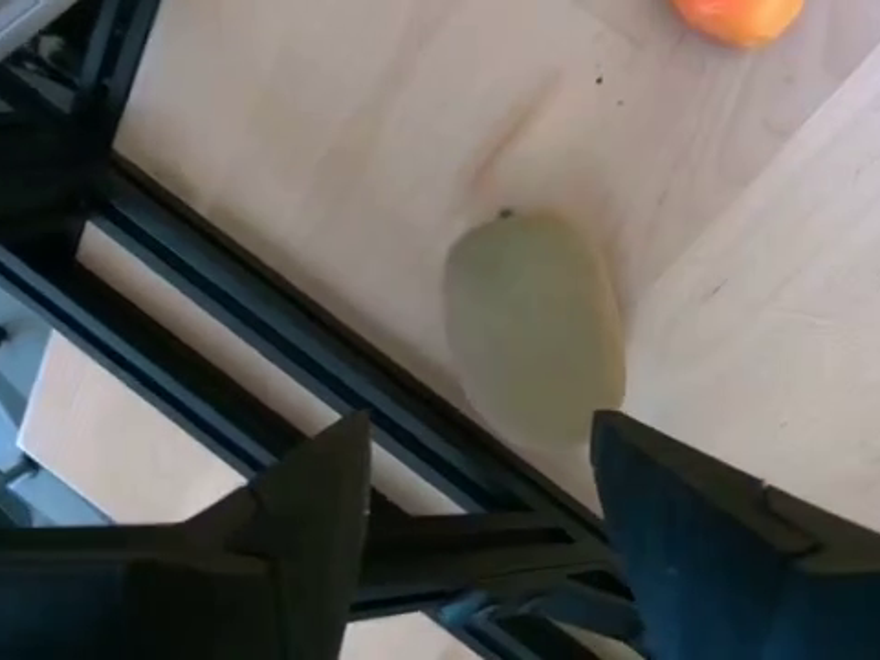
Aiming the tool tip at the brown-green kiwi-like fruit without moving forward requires 0.8 inches to the right and 0.1 inches up.
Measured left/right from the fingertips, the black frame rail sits 2.3 inches to the left.
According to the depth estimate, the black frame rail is 8.4 inches from the camera.
